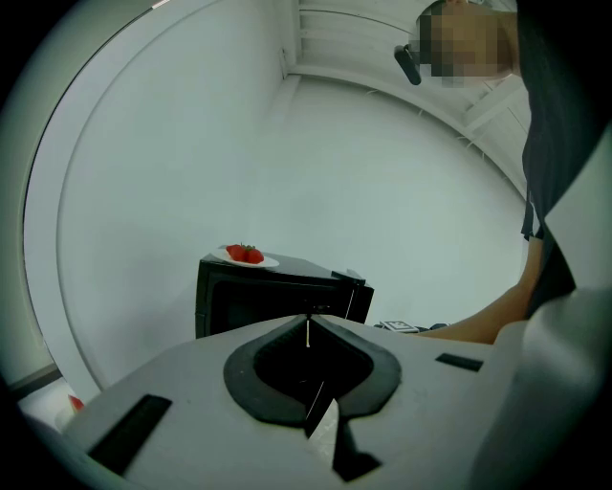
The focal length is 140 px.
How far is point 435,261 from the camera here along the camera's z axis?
3.333ft

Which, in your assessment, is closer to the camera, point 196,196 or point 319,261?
point 196,196

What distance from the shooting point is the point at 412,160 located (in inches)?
39.49

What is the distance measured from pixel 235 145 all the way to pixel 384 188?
3.560 ft

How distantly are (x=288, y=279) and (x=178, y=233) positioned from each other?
55.5 cm

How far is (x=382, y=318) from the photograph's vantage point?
101.4cm

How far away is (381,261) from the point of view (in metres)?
1.009

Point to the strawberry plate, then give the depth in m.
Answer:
(247, 256), 0.281 m

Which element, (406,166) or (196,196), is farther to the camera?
(406,166)

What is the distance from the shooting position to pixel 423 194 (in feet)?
3.304

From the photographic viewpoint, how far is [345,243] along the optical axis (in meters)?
1.002

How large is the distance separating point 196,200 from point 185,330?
2.115 ft

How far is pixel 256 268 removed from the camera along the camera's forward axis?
27.8 cm

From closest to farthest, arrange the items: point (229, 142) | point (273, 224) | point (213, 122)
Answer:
point (213, 122), point (229, 142), point (273, 224)

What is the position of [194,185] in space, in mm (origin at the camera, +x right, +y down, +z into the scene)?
(-509, -271, 533)

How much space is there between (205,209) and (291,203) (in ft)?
1.812

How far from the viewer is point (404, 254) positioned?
101.1cm

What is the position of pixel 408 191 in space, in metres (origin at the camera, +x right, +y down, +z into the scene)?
(0.840, -0.435, 1.006)
